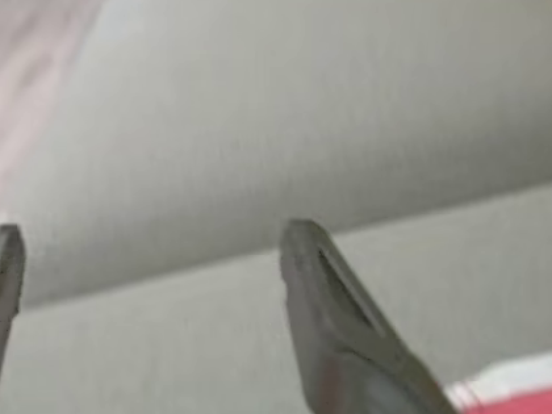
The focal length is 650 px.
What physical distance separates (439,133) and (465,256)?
0.534ft

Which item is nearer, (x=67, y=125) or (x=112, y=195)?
(x=112, y=195)

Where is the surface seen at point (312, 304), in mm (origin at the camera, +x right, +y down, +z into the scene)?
(5, 14, 94)

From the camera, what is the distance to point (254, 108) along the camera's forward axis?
0.55 meters

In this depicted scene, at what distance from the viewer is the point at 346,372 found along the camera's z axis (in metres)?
0.08

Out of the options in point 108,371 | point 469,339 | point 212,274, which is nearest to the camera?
point 469,339

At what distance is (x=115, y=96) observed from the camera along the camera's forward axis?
652mm

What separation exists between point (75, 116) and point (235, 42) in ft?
0.60

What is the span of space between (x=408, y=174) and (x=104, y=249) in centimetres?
24.5

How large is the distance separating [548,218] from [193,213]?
0.832 feet

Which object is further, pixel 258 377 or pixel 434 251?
pixel 434 251

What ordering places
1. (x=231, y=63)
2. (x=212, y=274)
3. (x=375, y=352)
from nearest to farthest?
(x=375, y=352) → (x=212, y=274) → (x=231, y=63)

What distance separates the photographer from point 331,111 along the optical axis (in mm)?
524

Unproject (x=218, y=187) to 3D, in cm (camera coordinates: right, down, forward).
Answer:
(-4.6, -1.6, 51.6)

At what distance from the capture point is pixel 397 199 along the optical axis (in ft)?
1.62

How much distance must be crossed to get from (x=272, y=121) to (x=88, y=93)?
0.852ft

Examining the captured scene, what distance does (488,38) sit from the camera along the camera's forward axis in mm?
541

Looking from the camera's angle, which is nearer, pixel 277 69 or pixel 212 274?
pixel 212 274

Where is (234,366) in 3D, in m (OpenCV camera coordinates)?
(-0.021, 0.077, 0.318)

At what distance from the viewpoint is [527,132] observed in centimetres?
48.6

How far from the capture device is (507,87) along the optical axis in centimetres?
50.1

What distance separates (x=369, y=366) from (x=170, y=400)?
0.811 feet

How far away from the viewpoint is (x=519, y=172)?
0.49 metres
